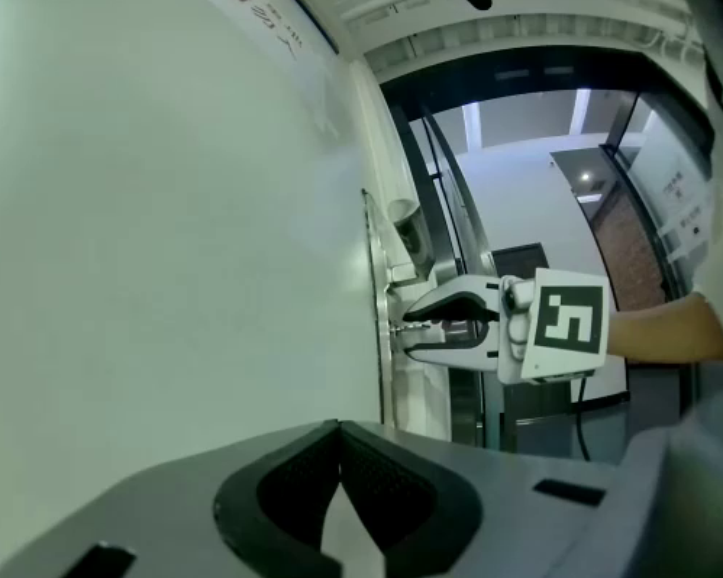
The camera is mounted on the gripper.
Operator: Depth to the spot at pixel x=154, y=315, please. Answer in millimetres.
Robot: 53 millimetres
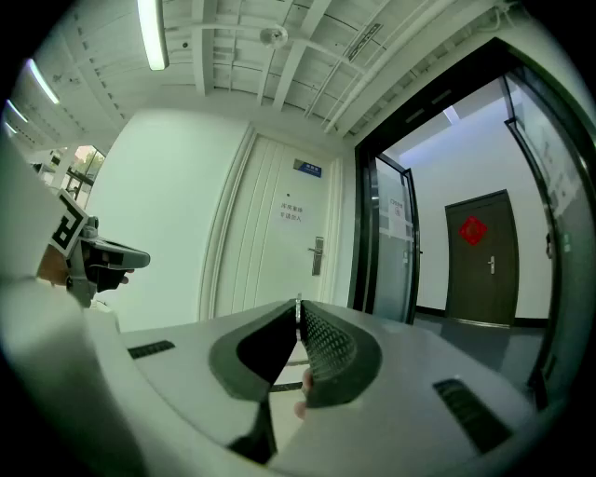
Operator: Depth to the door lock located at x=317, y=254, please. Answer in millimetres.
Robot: 1202 millimetres
